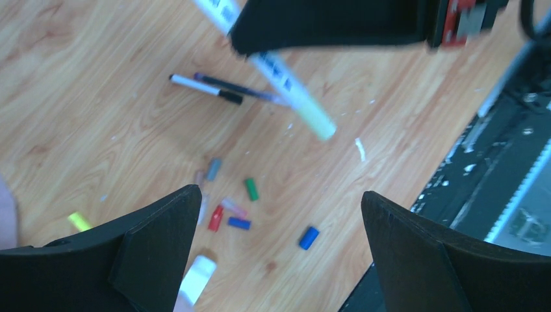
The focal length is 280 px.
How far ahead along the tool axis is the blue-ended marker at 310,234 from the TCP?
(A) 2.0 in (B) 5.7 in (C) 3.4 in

C

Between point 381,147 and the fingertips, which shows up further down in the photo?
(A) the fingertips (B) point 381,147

A

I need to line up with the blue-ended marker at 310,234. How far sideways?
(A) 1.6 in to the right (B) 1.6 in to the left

A

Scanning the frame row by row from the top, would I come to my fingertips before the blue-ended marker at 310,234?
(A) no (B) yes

B

